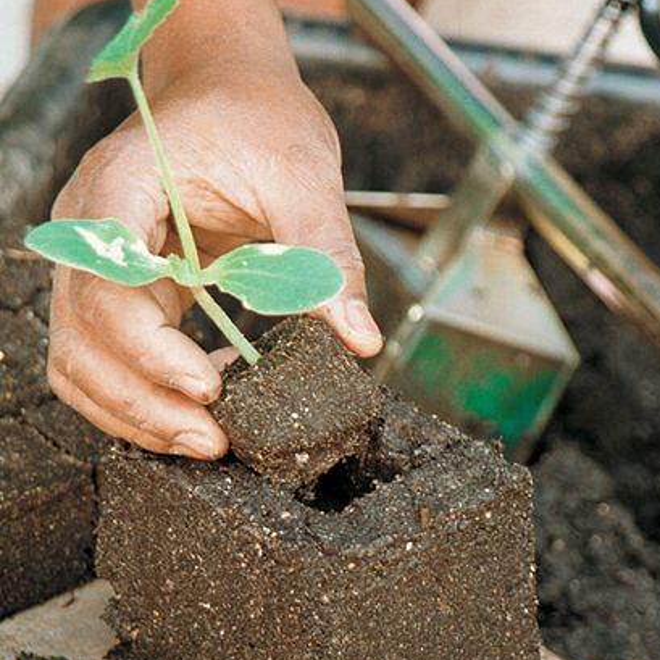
Query: What's the depth to the metal soil blocker in mm?
Result: 1039
Query: What's the depth to the seedling in mm?
Result: 645
Query: What's the depth to the metal lever at column 534, row 184 in mm?
Result: 1002
